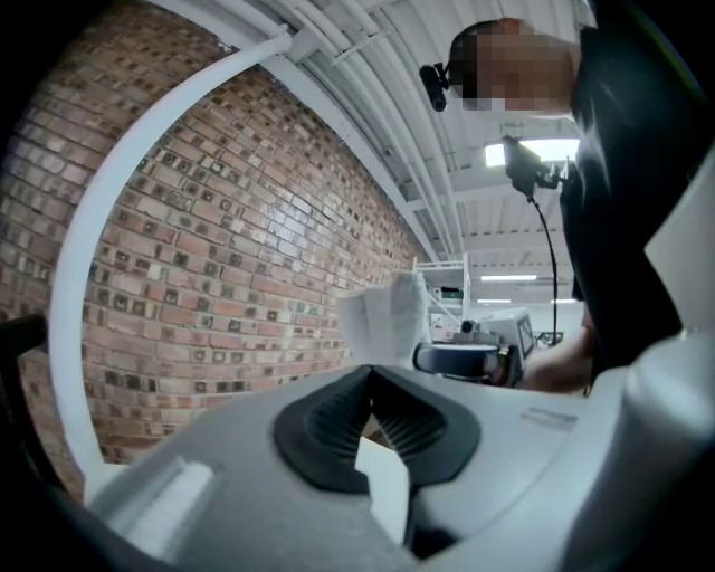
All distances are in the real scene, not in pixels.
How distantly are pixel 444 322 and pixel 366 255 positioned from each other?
164.7cm

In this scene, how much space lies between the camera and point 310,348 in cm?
80.3

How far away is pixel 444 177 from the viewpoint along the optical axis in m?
1.263

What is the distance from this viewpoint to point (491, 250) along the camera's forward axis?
2.247 meters

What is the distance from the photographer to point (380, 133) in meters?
1.324

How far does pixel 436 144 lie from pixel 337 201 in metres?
0.887

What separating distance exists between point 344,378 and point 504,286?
4387 millimetres

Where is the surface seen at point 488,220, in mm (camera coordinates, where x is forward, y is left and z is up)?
(2005, -1856, 908)

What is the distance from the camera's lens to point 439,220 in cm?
186.2

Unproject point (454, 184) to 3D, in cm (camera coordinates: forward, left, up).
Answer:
(148.3, -98.1, 103.4)

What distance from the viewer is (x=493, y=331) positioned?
17.5 centimetres

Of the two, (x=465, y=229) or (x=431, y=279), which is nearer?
(x=431, y=279)

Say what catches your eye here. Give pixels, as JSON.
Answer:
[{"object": "cloth", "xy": [388, 318]}]

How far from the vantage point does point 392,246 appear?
1.548 m

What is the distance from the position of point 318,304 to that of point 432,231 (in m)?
2.350

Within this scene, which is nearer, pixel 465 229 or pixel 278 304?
pixel 278 304

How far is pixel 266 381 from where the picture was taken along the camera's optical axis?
60.5 cm

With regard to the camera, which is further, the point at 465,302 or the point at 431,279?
the point at 431,279
